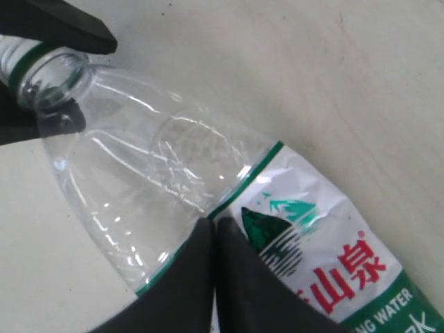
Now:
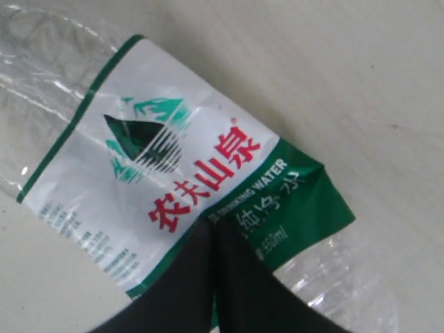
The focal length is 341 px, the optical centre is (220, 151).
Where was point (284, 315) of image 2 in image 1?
on the gripper
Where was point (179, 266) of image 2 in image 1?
on the gripper
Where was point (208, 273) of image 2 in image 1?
on the gripper
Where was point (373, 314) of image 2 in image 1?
out of view
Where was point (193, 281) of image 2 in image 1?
on the gripper
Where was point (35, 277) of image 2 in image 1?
out of view
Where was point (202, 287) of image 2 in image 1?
on the gripper
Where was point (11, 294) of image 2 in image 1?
out of view
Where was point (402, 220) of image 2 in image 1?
out of view
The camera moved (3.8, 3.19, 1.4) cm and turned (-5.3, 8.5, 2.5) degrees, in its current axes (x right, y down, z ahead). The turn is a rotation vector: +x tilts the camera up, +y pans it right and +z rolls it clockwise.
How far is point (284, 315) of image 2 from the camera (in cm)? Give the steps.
Same point in image 1: it moves with the camera, so can't triangulate
Estimated depth: about 6.4 cm
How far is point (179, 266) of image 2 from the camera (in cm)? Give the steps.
Same point in image 1: it moves with the camera, so can't triangulate
Estimated depth: about 8.4 cm
